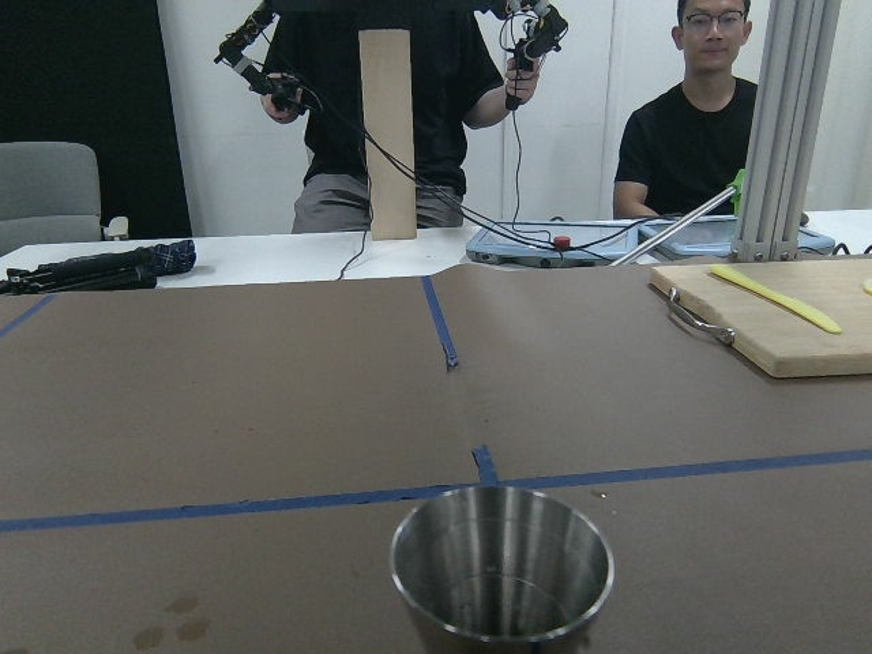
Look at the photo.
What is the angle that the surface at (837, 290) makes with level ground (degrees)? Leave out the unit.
0
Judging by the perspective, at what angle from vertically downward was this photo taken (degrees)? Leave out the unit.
68
